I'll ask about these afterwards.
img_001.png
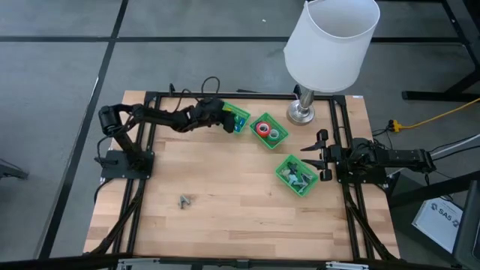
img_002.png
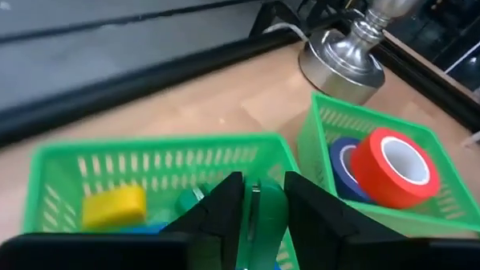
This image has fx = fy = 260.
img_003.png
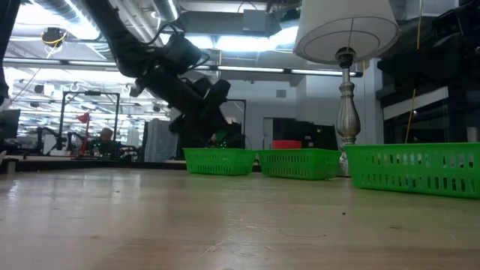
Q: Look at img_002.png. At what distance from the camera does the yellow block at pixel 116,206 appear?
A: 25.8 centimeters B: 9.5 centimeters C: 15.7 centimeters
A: C: 15.7 centimeters
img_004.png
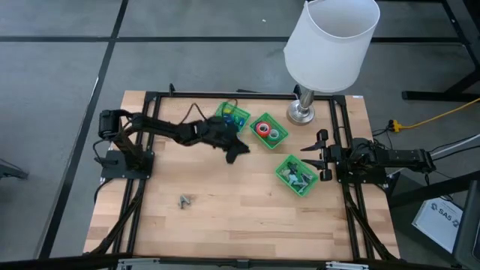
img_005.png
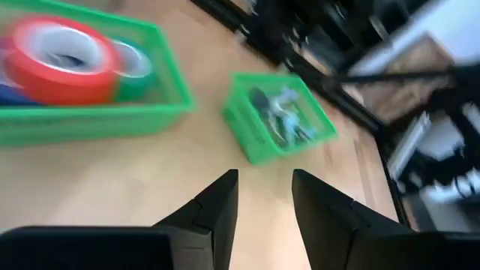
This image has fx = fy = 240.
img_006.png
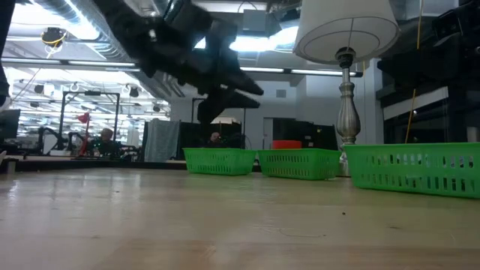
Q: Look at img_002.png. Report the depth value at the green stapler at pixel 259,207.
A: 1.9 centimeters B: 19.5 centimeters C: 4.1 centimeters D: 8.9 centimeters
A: D: 8.9 centimeters
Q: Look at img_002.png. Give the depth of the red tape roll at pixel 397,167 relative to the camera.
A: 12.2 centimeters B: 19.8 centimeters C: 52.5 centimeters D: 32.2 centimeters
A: B: 19.8 centimeters
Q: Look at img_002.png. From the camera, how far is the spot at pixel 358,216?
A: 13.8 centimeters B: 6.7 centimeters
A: B: 6.7 centimeters
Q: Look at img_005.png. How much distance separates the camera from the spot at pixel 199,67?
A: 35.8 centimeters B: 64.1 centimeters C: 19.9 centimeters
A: A: 35.8 centimeters
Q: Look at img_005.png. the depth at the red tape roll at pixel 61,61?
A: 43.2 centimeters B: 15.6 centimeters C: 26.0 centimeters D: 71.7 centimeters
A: B: 15.6 centimeters
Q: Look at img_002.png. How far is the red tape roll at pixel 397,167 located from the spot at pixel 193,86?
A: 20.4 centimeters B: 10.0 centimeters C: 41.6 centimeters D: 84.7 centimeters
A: A: 20.4 centimeters
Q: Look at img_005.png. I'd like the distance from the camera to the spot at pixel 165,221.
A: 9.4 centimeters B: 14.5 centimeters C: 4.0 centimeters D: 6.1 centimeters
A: D: 6.1 centimeters
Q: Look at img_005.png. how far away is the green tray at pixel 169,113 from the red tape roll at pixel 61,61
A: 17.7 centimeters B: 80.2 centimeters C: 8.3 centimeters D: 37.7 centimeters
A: C: 8.3 centimeters
